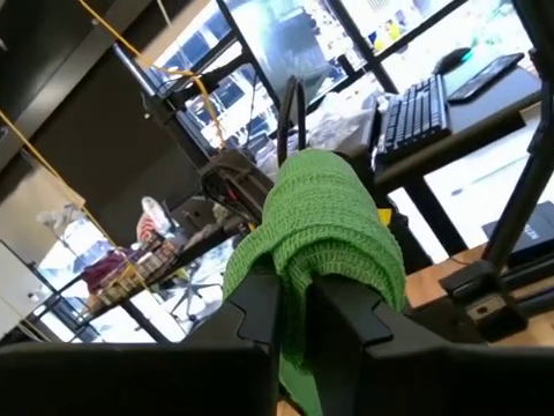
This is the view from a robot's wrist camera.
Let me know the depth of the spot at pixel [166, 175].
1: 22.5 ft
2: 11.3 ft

2

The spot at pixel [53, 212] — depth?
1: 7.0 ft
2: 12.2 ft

2

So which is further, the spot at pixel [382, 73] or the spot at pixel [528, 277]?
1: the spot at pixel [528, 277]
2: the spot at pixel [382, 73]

2

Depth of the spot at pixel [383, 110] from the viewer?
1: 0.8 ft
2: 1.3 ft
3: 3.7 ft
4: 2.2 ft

3

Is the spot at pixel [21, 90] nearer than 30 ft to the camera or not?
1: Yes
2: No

1

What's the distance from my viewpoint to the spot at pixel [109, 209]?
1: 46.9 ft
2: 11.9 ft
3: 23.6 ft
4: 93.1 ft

2

